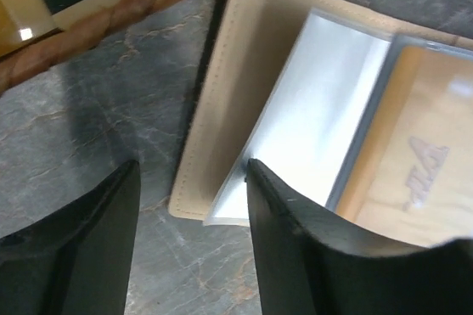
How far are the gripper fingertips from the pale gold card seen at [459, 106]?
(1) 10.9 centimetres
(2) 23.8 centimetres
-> (1)
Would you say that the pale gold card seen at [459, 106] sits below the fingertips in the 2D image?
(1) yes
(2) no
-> (2)
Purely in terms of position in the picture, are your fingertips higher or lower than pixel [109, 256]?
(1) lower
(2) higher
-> (2)
